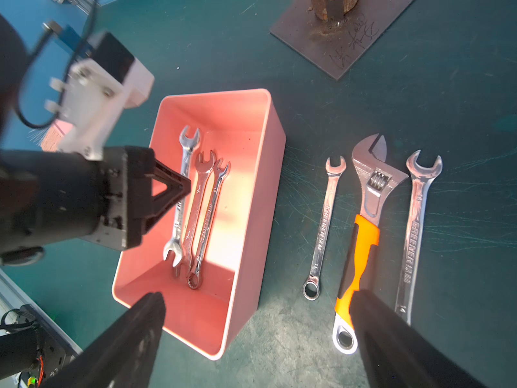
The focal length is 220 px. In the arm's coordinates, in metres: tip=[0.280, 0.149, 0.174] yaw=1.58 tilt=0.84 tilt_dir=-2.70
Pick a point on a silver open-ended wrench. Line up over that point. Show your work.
Silver open-ended wrench: at (311, 285)
Where the gripper would land: (315, 278)
Gap right in the image ~ -0.004 m
Gap up in the image ~ -0.007 m
Image right, in the arm's axes = (cos(yaw), sin(yaw)) = (cos(1.58), sin(1.58)) = (-0.009, 1.000)
Image up, in the arm's axes = (-sin(yaw), cos(yaw)) = (-1.000, -0.009)
Move = gap right * image right + gap up * image up = -0.004 * (-0.009, 1.000) + (-0.007) * (-1.000, -0.009) = (0.007, -0.004) m
Goal = tip + move = (0.280, 0.149) + (0.007, -0.004) = (0.287, 0.145) m
Distance to move = sqrt(0.007**2 + (-0.004)**2) = 0.008 m
Lined up already (within 0.02 m)? 0.008 < 0.02, so yes
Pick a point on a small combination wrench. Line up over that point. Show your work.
Small combination wrench: at (219, 173)
Where the gripper would land: (315, 278)
Gap right in the image ~ -0.127 m
Gap up in the image ~ 0.129 m
Image right, in the arm's axes = (cos(yaw), sin(yaw)) = (cos(1.58), sin(1.58)) = (-0.009, 1.000)
Image up, in the arm's axes = (-sin(yaw), cos(yaw)) = (-1.000, -0.009)
Move = gap right * image right + gap up * image up = -0.127 * (-0.009, 1.000) + 0.129 * (-1.000, -0.009) = (-0.128, -0.128) m
Goal = tip + move = (0.280, 0.149) + (-0.128, -0.128) = (0.152, 0.021) m
Distance to move = sqrt((-0.128)**2 + (-0.128)**2) = 0.181 m
Lined up already (within 0.02 m)? 0.181 >= 0.02, so no
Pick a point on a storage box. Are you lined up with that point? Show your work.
Storage box: at (236, 119)
Where the gripper would land: (315, 278)
Gap right in the image ~ -0.080 m
Gap up in the image ~ 0.180 m
Image right, in the arm's axes = (cos(yaw), sin(yaw)) = (cos(1.58), sin(1.58)) = (-0.009, 1.000)
Image up, in the arm's axes = (-sin(yaw), cos(yaw)) = (-1.000, -0.009)
Move = gap right * image right + gap up * image up = -0.080 * (-0.009, 1.000) + 0.180 * (-1.000, -0.009) = (-0.179, -0.082) m
Goal = tip + move = (0.280, 0.149) + (-0.179, -0.082) = (0.101, 0.067) m
Distance to move = sqrt((-0.179)**2 + (-0.082)**2) = 0.197 m
Lined up (within 0.02 m)? 0.197 >= 0.02, so no
